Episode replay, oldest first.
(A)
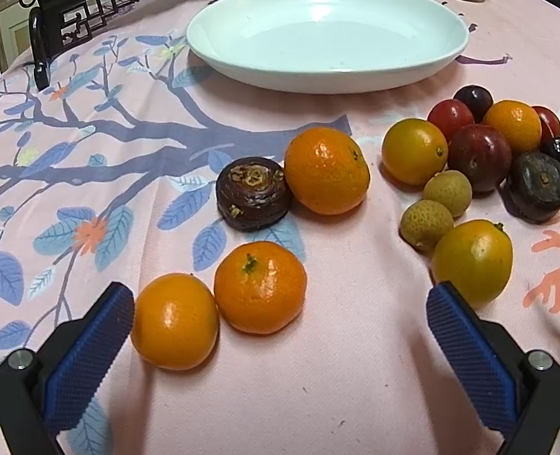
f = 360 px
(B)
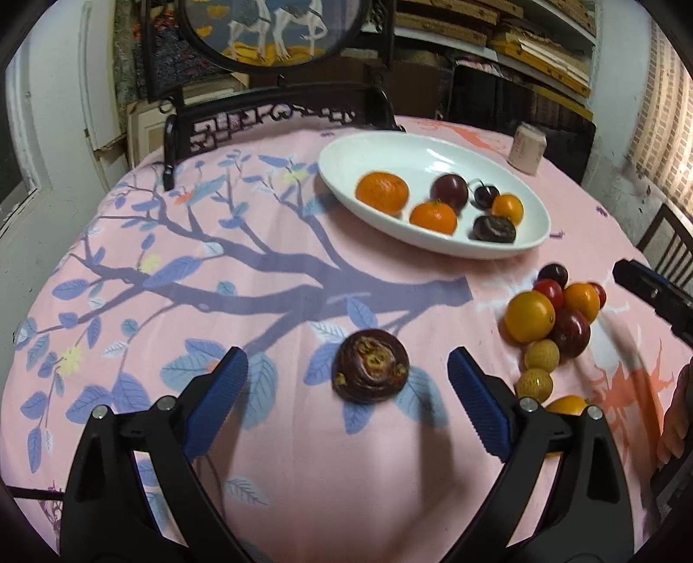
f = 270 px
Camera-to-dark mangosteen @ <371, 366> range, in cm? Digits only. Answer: 12.3
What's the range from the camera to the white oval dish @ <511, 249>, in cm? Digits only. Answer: 16.6
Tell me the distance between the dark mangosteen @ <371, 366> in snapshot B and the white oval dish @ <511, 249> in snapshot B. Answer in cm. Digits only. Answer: 13.2
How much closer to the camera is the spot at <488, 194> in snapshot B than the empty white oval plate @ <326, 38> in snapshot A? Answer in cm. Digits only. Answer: 6.6
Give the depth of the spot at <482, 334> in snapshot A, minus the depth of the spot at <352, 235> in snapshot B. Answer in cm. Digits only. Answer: -13.6
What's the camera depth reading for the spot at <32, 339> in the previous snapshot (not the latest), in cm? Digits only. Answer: 14.9
